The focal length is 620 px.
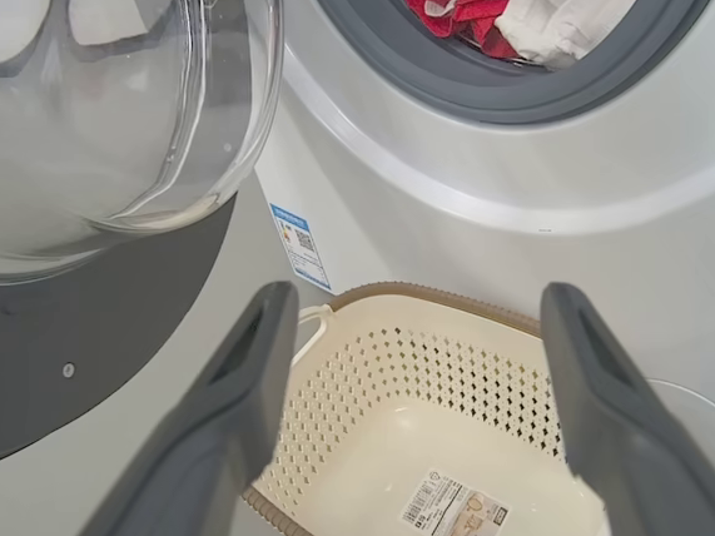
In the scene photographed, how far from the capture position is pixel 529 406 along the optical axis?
1.712 ft

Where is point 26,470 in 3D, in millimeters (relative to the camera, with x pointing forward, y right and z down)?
(639, -323, 196)

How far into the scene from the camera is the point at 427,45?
0.45m

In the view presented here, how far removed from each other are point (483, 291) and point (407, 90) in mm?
177

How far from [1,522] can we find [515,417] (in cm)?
47.5

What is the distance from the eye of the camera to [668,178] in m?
0.33

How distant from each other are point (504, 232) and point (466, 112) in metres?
0.09

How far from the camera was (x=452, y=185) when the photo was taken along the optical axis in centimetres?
47.6

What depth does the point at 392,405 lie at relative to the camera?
1.988ft

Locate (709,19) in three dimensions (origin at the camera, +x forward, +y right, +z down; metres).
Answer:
(0.274, 0.170, -0.120)

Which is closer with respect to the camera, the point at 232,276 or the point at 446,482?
the point at 446,482

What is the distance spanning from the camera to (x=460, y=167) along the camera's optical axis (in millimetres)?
460

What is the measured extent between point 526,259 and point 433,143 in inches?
4.46

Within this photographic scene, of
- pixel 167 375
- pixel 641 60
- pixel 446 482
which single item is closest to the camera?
pixel 641 60

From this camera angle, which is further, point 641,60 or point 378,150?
point 378,150

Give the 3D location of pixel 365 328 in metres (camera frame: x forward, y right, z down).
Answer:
(0.564, 0.006, 0.054)

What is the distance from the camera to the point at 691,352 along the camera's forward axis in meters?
0.39

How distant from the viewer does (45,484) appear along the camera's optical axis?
0.62m

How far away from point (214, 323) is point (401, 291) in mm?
299

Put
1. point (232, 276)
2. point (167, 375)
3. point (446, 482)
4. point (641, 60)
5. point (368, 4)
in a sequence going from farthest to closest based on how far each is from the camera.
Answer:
1. point (232, 276)
2. point (167, 375)
3. point (446, 482)
4. point (368, 4)
5. point (641, 60)

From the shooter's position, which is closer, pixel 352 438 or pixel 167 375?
pixel 352 438

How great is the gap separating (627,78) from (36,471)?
637 millimetres

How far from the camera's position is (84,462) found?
63.6 centimetres
